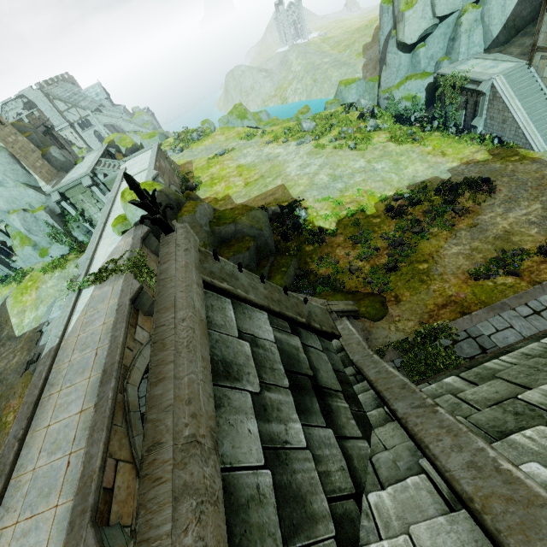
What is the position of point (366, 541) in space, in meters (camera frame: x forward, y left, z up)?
(2.54, -0.86, -2.49)

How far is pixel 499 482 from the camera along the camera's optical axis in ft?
7.79

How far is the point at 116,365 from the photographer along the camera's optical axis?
394 inches

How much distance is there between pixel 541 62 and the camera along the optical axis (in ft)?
60.1

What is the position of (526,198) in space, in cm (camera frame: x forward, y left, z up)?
(1620, -1501, 443)

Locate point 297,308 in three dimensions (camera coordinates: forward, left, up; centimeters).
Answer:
(503, -45, -64)

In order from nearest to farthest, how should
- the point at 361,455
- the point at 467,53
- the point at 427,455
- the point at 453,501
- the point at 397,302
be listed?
the point at 453,501
the point at 427,455
the point at 361,455
the point at 397,302
the point at 467,53

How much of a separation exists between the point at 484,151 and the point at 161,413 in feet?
86.9

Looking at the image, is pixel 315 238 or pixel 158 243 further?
pixel 315 238

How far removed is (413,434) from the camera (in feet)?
11.3

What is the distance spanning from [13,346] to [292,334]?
30884 millimetres

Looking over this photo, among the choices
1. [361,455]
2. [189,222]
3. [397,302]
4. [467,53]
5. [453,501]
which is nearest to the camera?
[453,501]

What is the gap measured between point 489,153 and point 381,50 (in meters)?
20.4

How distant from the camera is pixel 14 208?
25.5 metres

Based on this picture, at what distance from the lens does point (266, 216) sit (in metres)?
18.5

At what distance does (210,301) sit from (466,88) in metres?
28.3

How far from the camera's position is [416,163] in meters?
21.8

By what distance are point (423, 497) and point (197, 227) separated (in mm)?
16090

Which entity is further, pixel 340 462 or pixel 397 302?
pixel 397 302

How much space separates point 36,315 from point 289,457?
101ft

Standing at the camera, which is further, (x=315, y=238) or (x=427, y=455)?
(x=315, y=238)

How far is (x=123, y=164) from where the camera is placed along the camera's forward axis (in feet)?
96.9

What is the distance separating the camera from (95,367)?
35.0 feet
